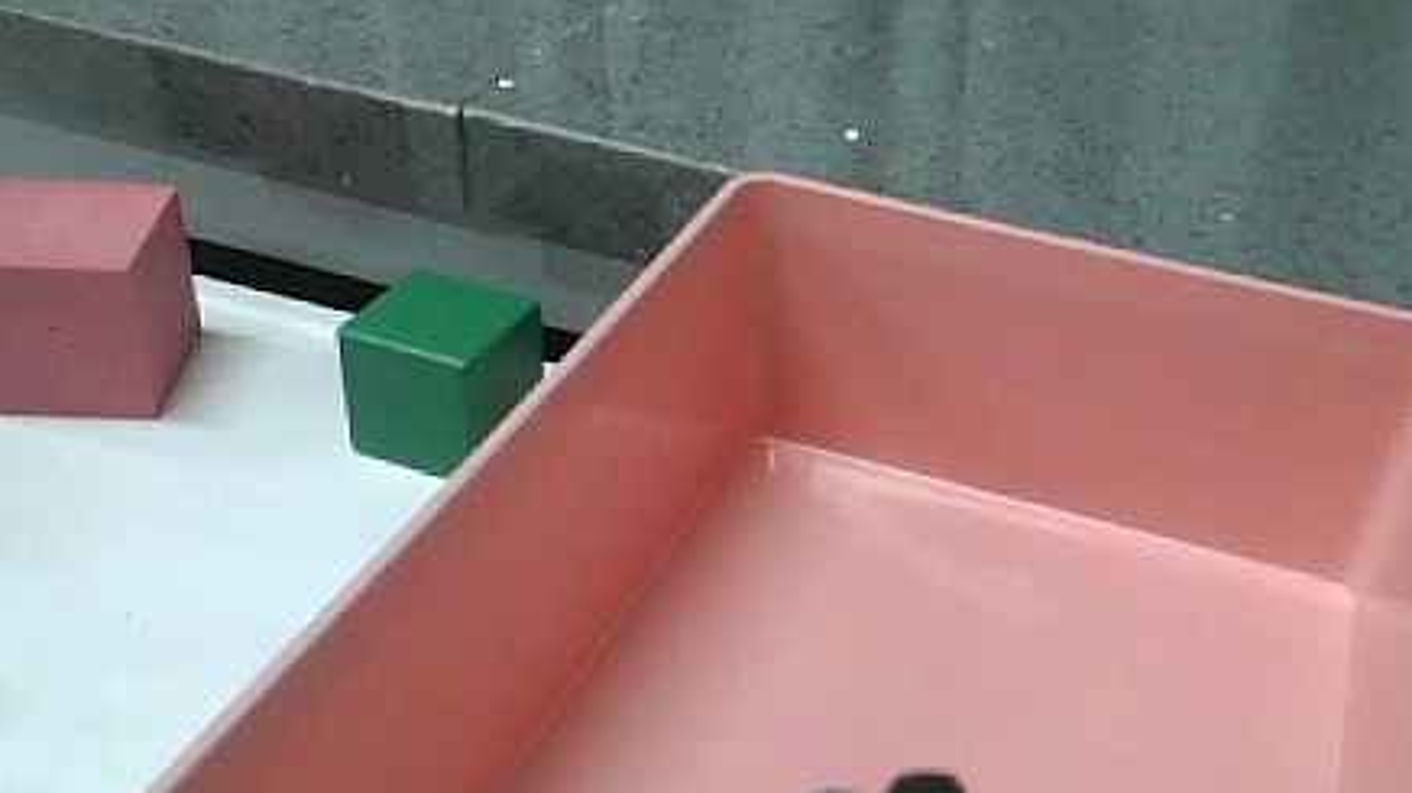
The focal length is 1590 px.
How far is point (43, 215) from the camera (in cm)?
54.2
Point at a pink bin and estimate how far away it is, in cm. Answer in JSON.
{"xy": [1089, 532], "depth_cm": 54.2}
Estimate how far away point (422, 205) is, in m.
0.577
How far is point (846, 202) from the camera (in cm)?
50.9
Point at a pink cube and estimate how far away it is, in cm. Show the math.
Pixel: (69, 279)
Opposite edges: (64, 411), (71, 182)
Span in the image = √((71 − 64)² + (411 − 182)²) = 229 px
Physical span ≈ 8.0 cm
Depth = focal length × physical span / span in the image = 1590 × 8.0 / 229 = 55.5 cm
